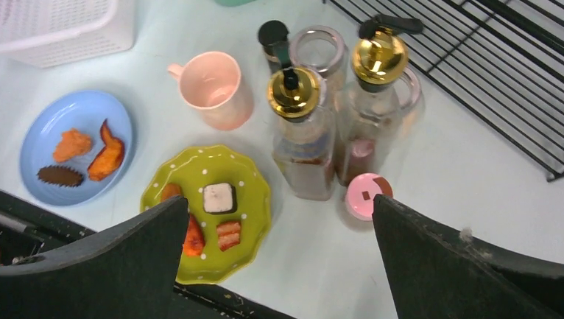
### From where this photo was taken, how far away is pixel (34, 249)? (Unit: centimetres) Spell it out.
forty-eight centimetres

### From this vantage point, how far off is pixel (247, 284)? (Unit: centimetres) Spell it out.
forty-two centimetres

### Determine whether pixel (211, 7) is positioned farther from the camera than pixel (311, 273).
yep

### Pixel (48, 242) or pixel (464, 314): which one is farther away from the camera?
pixel (48, 242)

### distance camera pixel (285, 16)
(Unit: centimetres) Spell it out.
fifty-four centimetres

